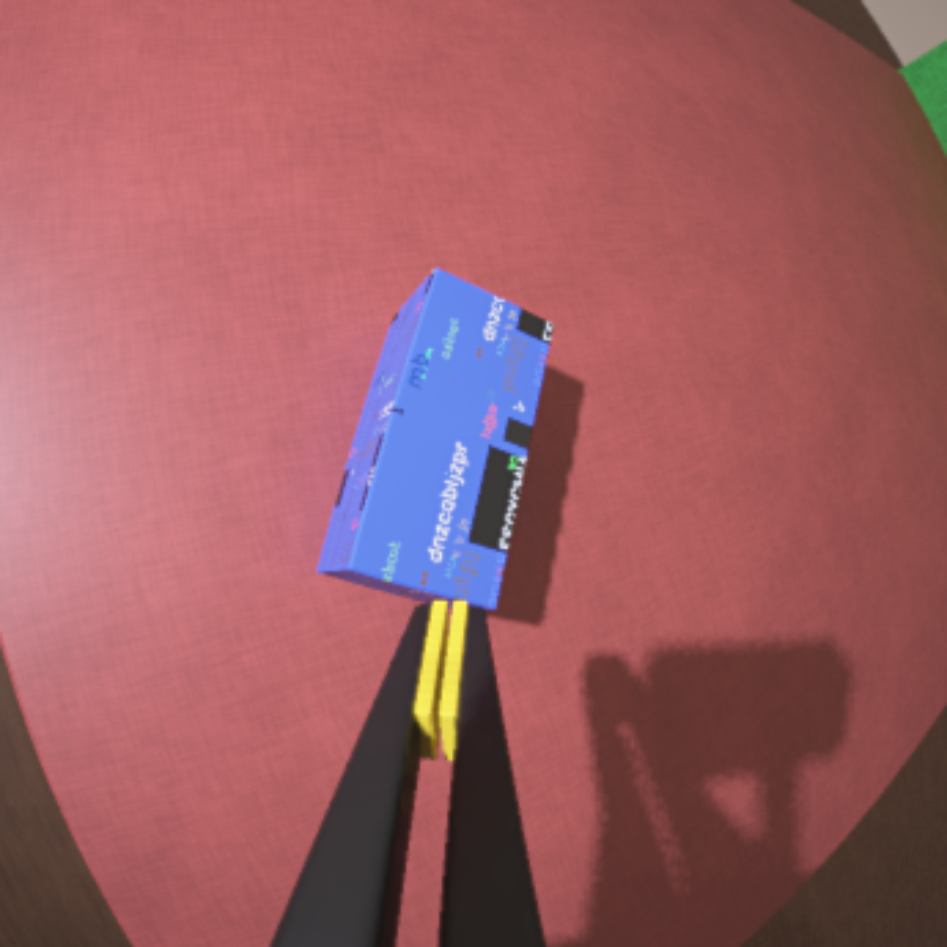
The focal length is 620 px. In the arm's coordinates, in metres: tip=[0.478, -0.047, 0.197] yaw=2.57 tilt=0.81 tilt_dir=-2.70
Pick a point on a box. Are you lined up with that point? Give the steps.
Box: at (440, 448)
Where the gripper would land if it went straight down: (319, 605)
Gap right in the picture: about 0.024 m
Gap up in the picture: about 0.048 m
Picture right, in the arm's axes = (cos(yaw), sin(yaw)) = (cos(2.57), sin(2.57)) = (-0.841, 0.541)
Picture up, in the arm's axes = (-sin(yaw), cos(yaw)) = (-0.541, -0.841)
Move = gap right * picture right + gap up * picture up = 0.024 * (-0.841, 0.541) + 0.048 * (-0.541, -0.841) = (-0.046, -0.027) m
New position = tip + move = (0.478, -0.047) + (-0.046, -0.027) = (0.432, -0.074) m
Length of the move = sqrt((-0.046)^2 + (-0.027)^2) = 0.053 m
Lined up (within 0.02 m)? 0.053 >= 0.02, so no
